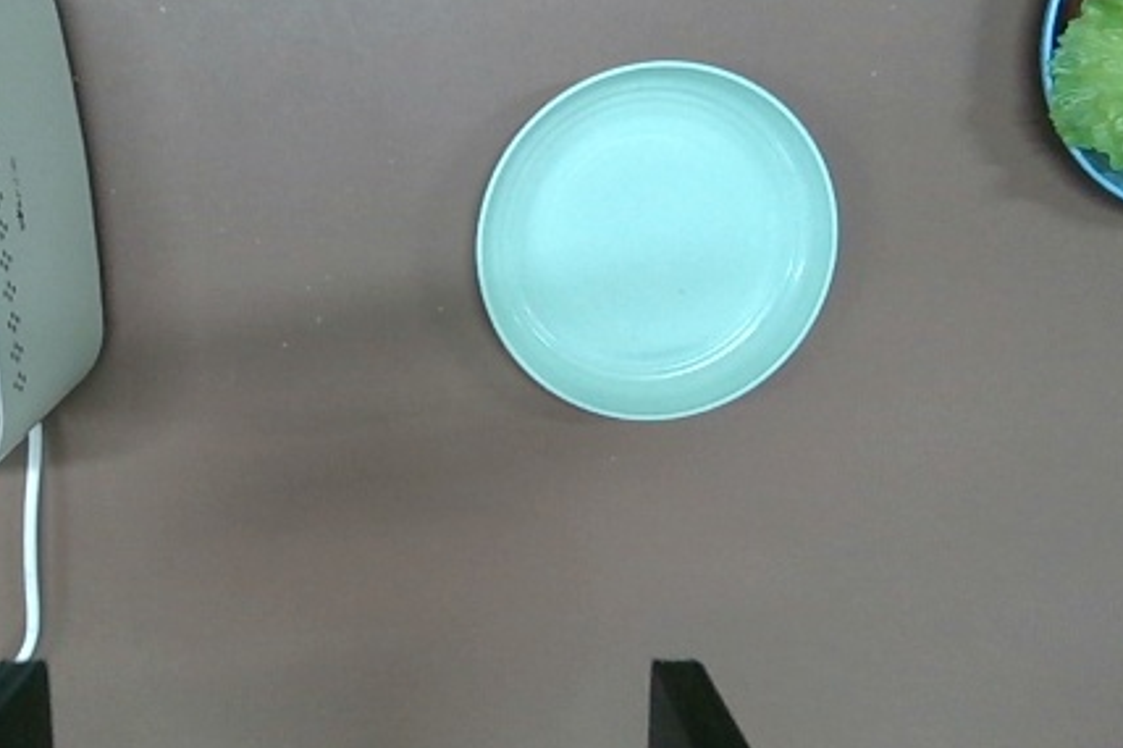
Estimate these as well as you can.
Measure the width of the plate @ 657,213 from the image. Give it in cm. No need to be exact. approximately 20 cm
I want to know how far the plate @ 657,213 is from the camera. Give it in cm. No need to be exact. approximately 57 cm
